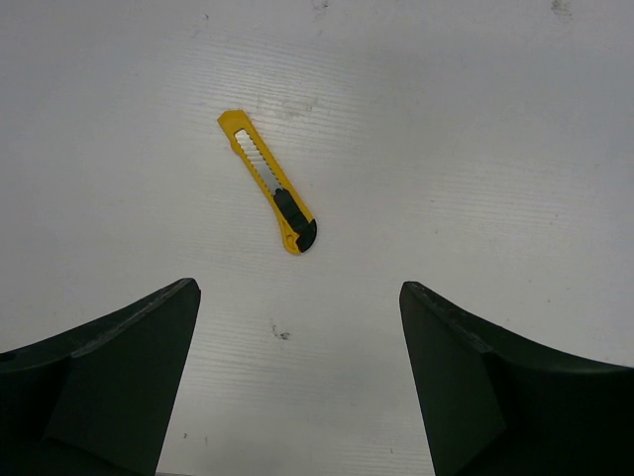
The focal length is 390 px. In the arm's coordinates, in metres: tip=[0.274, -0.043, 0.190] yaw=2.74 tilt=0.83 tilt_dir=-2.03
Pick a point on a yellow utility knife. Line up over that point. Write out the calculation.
Yellow utility knife: pixel (298, 225)
Spot straight below the gripper: (295, 254)
Gap right in the image ≈ 0.002 m
Gap up in the image ≈ 0.024 m
Image right, in the arm's axes = (cos(yaw), sin(yaw)) = (cos(2.74), sin(2.74)) = (-0.920, 0.391)
Image up, in the arm's axes = (-sin(yaw), cos(yaw)) = (-0.391, -0.920)
Move = gap right · image right + gap up · image up = 0.002 · (-0.920, 0.391) + 0.024 · (-0.391, -0.920) = (-0.011, -0.021) m
Target = tip + move = (0.274, -0.043) + (-0.011, -0.021) = (0.263, -0.064) m
Length of the move = √((-0.011)² + (-0.021)²) = 0.024 m
Lined up before the move (within 0.02 m)? 0.024 ≥ 0.02, so no
